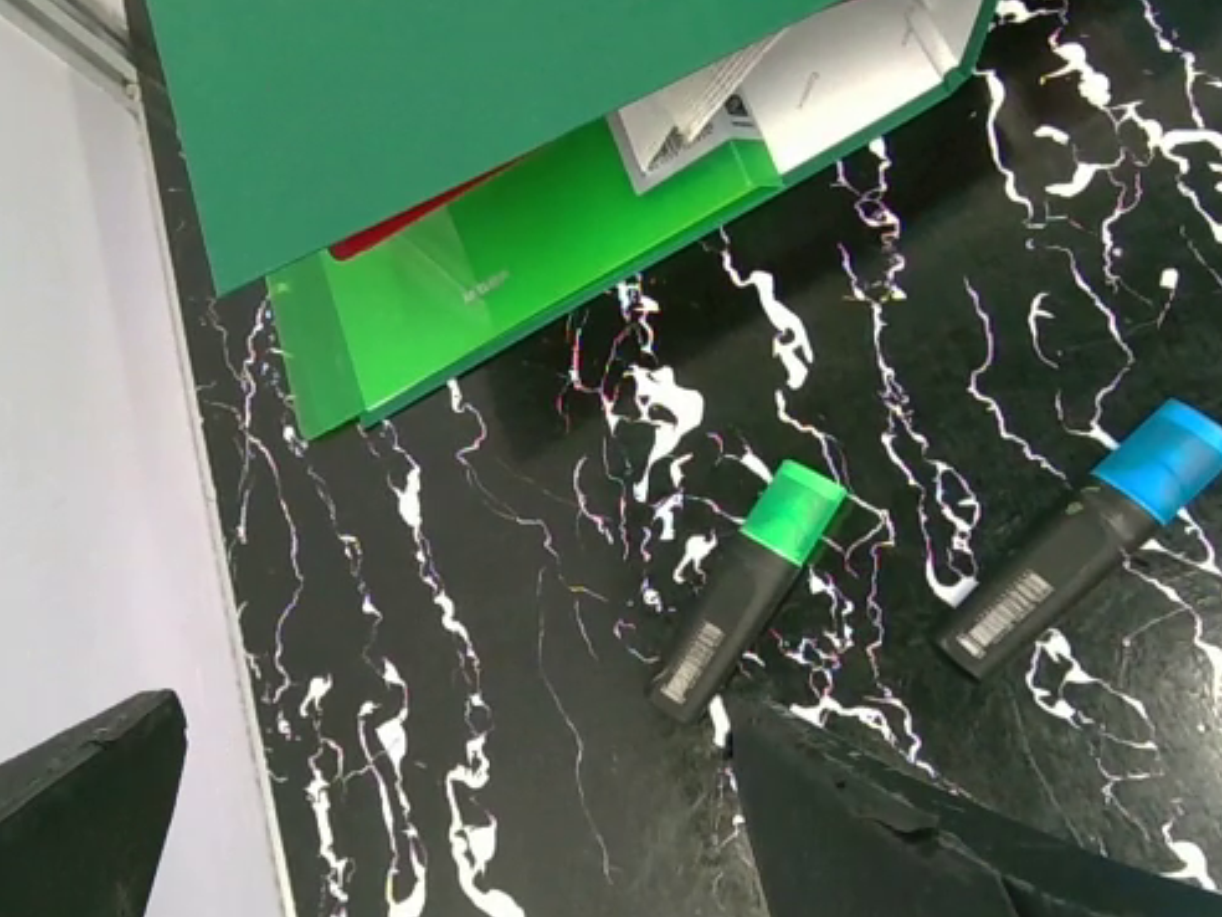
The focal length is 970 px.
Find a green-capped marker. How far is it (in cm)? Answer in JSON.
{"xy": [766, 555], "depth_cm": 35.6}
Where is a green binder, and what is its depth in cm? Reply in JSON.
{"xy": [334, 98], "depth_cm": 37.3}
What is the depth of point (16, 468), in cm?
44.7
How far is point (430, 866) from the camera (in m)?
0.422
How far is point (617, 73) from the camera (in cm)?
34.1
